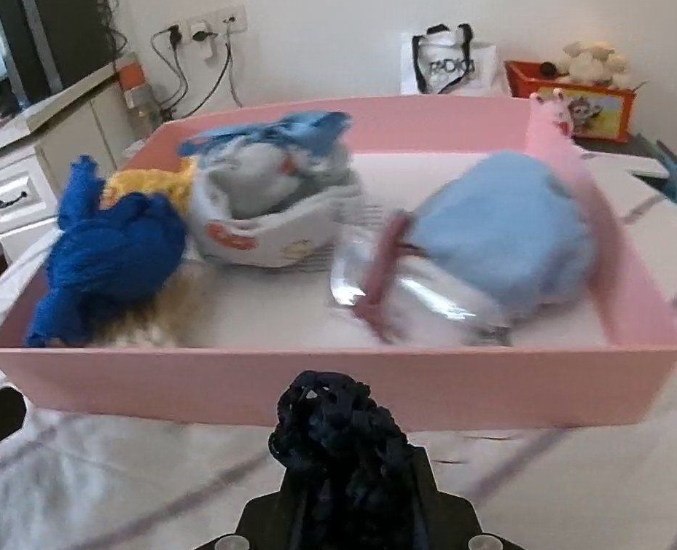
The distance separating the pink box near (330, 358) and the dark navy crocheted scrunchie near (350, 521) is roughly 5.9 cm.
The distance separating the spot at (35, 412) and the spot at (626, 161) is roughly 136.0 cm.
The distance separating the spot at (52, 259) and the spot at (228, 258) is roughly 8.7 cm.
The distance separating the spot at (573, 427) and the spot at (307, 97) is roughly 138.4 cm.
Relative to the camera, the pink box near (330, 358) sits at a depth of 14.0 cm.
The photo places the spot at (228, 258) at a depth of 21.9 cm.
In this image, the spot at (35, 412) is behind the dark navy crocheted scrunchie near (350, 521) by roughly 10.0 cm.
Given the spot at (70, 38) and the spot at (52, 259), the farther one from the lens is the spot at (70, 38).
